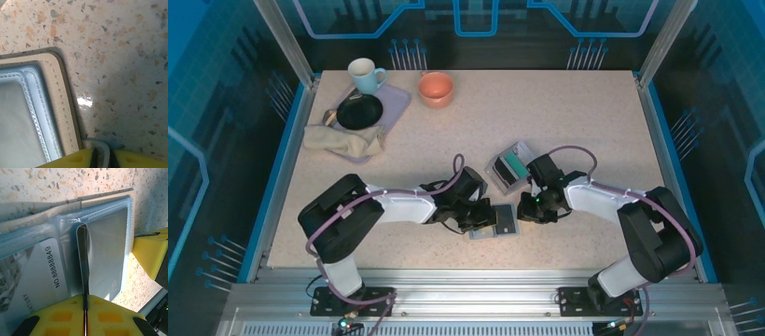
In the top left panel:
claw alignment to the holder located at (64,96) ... 0.6 inches to the left, then 1.2 inches up.
